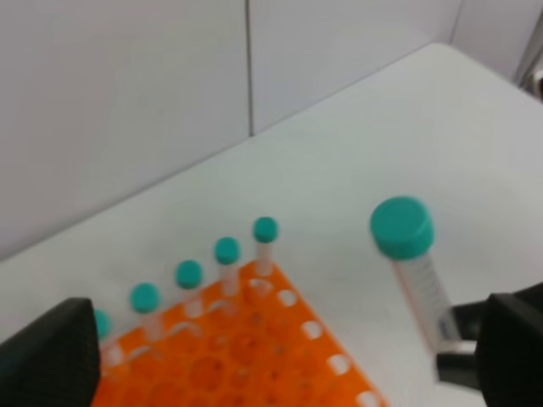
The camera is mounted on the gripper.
Sideways, where's the test tube near 189,270 compared to the fingertips?
7.0 cm to the left
What's the approach-axis offset to the test tube near 189,270 from the fingertips?
around 24.9 cm
